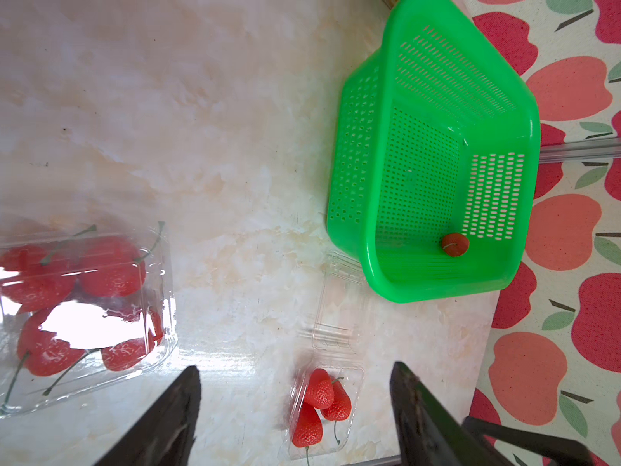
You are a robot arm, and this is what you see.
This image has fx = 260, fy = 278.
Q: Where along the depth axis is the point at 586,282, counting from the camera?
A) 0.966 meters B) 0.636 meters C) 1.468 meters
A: B)
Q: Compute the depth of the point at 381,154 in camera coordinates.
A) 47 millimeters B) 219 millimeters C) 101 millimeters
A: B)
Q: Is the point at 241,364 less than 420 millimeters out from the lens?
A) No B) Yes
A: B)
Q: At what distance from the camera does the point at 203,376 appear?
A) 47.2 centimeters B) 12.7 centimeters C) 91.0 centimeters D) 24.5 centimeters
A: D)
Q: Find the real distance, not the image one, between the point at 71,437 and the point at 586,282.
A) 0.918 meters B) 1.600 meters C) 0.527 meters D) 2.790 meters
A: A)
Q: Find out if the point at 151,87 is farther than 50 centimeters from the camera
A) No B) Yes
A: A)
